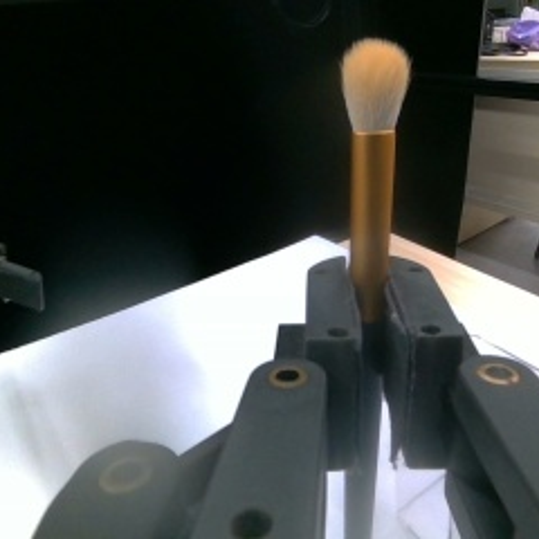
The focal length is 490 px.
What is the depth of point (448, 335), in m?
0.07
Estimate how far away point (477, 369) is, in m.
0.07
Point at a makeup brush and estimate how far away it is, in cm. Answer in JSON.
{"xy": [371, 169], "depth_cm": 8.6}
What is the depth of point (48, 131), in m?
1.03
